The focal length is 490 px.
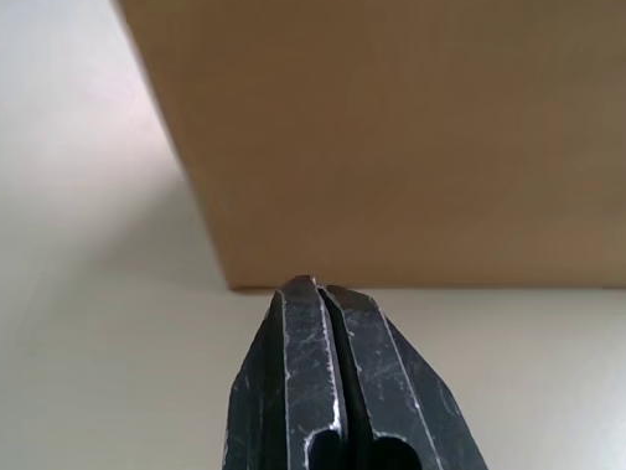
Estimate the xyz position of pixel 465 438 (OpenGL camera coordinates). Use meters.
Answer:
(0.019, -0.025, -0.061)

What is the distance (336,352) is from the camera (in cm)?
7.0

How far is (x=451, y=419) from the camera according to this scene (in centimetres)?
6.2

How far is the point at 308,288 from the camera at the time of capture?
83 mm

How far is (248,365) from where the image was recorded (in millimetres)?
68

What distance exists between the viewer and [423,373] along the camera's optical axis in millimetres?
67

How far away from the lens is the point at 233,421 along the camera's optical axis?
6.1cm

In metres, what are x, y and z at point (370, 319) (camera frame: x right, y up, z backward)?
(0.009, -0.013, -0.075)

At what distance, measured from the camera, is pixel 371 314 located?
0.076 meters

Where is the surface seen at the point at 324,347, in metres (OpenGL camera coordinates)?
(0.002, -0.016, -0.069)

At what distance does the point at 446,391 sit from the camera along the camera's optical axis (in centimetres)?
6.6

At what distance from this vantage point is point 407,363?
0.223ft
